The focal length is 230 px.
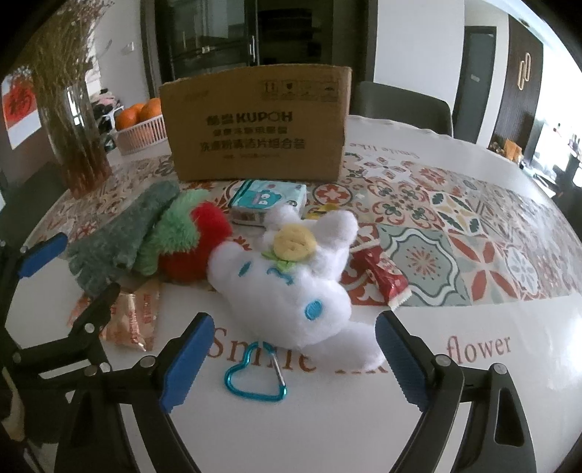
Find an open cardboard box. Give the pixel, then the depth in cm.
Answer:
(253,123), 23.7 cm

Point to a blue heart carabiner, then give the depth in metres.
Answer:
(253, 377), 0.130 metres

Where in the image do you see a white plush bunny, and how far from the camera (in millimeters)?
(290, 281), 123 millimeters

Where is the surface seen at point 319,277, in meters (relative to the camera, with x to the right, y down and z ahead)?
(0.017, 0.023, 0.129)

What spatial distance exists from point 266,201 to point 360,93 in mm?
601

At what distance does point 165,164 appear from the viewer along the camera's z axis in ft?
1.229

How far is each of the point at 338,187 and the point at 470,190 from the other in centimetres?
26.0

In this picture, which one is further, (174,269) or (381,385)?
(174,269)

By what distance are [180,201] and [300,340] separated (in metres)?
0.139

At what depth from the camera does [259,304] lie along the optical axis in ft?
0.408

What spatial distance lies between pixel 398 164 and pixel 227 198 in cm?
28.7

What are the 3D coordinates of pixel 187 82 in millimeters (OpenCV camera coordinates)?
(-119, -180, 197)

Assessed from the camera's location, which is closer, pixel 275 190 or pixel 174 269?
pixel 174 269

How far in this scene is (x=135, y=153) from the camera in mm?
460

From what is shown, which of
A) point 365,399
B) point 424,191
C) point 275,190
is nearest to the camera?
point 365,399

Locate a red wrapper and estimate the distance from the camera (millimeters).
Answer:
(379, 278), 169 millimeters

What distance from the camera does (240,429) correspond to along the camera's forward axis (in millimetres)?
103

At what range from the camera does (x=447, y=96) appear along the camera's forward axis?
102.2cm

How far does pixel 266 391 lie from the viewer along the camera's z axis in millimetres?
123

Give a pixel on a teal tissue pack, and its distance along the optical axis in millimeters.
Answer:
(268, 200), 221 millimeters

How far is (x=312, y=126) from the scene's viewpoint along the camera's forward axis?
0.234 meters

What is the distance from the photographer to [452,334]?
14.1cm
